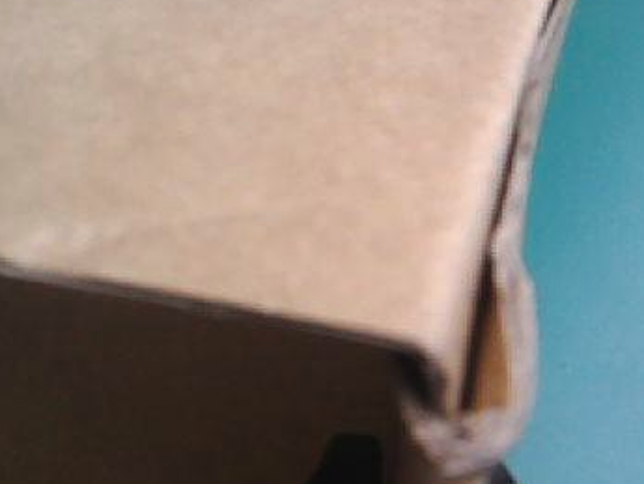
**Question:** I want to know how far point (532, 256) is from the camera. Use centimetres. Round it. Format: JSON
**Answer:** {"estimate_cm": 32}

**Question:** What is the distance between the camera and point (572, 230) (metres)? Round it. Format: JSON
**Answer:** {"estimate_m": 0.33}

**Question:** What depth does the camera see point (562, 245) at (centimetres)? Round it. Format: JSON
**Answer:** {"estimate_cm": 32}

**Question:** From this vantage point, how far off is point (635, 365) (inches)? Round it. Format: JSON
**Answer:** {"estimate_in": 11}

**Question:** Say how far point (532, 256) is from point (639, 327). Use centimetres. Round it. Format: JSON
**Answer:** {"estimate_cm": 4}

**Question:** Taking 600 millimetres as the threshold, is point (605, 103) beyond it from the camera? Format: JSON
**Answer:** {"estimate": false}

